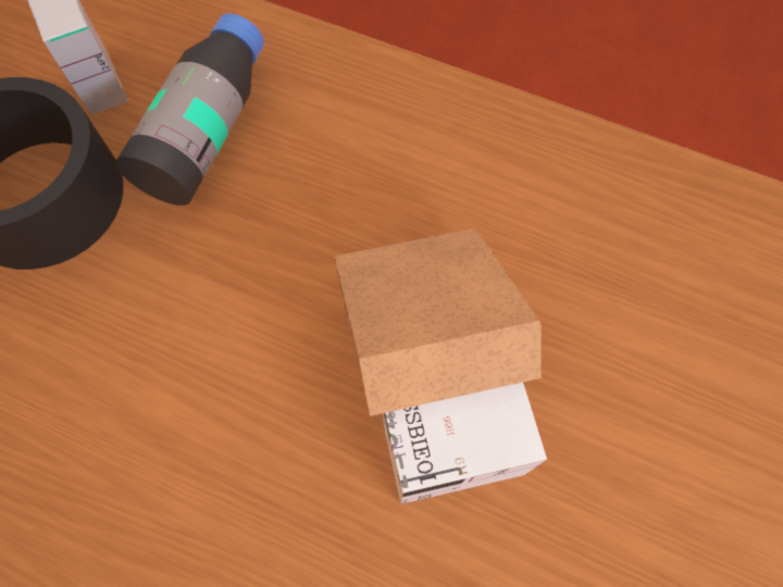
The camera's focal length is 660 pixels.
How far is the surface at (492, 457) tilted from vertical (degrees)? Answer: 90
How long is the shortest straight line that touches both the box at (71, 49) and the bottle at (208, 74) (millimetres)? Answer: 33
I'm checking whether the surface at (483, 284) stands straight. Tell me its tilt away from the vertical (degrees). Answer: 54
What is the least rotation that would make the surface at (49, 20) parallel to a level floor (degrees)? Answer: 0
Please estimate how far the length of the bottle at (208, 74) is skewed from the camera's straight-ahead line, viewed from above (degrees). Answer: 19
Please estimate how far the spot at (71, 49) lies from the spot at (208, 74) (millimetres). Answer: 75
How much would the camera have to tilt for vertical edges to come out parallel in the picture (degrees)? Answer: 67
